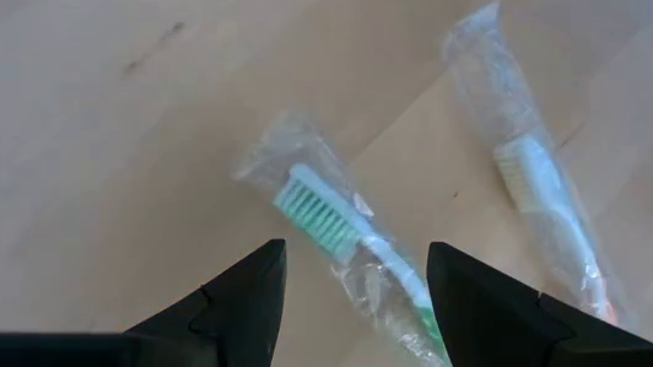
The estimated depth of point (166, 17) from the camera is 11.5 cm.
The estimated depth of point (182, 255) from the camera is 11.8 cm.
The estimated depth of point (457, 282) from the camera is 8.7 cm.
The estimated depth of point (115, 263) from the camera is 11.3 cm.
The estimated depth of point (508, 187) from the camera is 15.4 cm.
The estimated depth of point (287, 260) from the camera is 12.9 cm.
